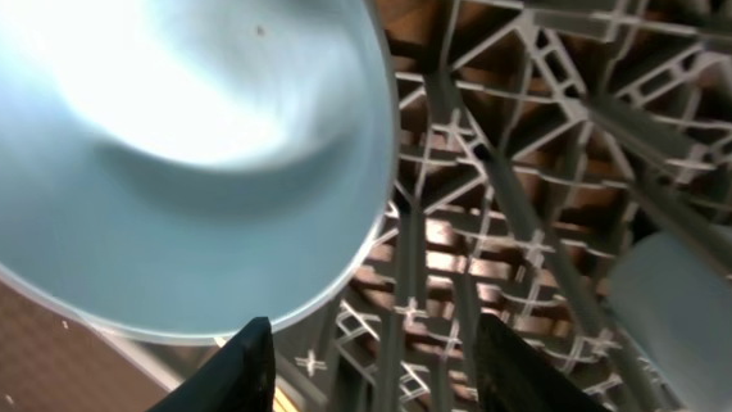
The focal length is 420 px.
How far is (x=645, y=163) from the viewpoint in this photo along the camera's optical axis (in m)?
0.204

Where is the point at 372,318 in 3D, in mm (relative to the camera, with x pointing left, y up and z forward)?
(-4, -72, 267)

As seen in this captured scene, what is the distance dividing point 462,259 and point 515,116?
9.4 cm

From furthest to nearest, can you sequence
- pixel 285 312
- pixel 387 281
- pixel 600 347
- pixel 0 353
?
pixel 0 353 > pixel 387 281 > pixel 600 347 > pixel 285 312

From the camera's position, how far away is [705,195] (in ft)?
0.668

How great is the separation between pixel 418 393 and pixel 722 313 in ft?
0.622

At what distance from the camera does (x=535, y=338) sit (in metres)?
0.264

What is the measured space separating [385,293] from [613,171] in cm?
14.9

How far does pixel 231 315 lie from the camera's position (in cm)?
11.9

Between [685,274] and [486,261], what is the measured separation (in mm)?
96

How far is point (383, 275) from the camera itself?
25.5 centimetres

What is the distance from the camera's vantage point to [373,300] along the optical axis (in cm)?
27.2

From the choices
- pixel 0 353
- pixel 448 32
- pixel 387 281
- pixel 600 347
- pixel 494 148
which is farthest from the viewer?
pixel 0 353

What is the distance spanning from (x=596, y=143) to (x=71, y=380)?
1.391ft

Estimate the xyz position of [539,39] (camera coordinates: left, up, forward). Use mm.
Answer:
(-79, 76, 184)

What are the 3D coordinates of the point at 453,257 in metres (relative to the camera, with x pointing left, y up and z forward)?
(-0.053, -0.031, 0.250)

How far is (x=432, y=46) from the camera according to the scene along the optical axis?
0.643 ft

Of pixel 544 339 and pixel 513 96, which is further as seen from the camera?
pixel 544 339

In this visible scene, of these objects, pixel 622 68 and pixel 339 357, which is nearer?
pixel 622 68

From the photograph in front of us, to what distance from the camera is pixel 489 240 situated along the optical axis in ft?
0.755

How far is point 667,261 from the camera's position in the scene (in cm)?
19.4

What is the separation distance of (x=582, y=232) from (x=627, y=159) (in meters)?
0.048
